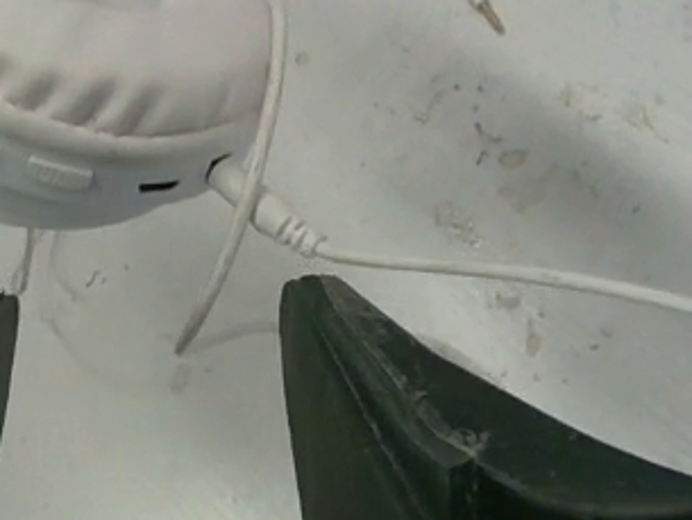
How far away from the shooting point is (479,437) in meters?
0.087

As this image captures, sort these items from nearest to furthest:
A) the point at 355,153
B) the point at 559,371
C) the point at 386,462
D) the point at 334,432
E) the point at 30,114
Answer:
the point at 386,462, the point at 334,432, the point at 30,114, the point at 559,371, the point at 355,153

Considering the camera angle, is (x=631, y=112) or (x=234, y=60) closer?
(x=234, y=60)

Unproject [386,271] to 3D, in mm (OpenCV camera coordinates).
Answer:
(14, 4, 387)

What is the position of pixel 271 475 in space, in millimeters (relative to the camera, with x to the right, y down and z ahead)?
(-29, 80, 374)

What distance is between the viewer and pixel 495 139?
1.282ft

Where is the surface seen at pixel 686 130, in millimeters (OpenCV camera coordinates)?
(119, -47, 374)

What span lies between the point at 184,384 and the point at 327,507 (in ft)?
0.936

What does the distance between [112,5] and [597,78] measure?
0.883 ft

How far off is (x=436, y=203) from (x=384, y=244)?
2.5cm

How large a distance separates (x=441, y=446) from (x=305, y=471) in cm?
5.2

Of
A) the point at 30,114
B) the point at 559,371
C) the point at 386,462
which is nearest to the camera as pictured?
the point at 386,462

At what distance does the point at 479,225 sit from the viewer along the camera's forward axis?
0.383 meters

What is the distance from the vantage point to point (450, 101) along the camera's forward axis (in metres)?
0.400

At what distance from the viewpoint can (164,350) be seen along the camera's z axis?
400 millimetres

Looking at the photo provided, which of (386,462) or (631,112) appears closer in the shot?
(386,462)

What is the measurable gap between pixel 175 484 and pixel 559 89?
0.690 feet

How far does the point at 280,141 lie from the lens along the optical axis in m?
0.415

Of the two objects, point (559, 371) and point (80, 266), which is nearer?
point (559, 371)

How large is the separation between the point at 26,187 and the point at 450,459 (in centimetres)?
9.9

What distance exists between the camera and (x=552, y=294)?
1.212ft

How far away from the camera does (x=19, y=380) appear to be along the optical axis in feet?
1.355

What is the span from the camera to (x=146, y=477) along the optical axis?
15.19 inches
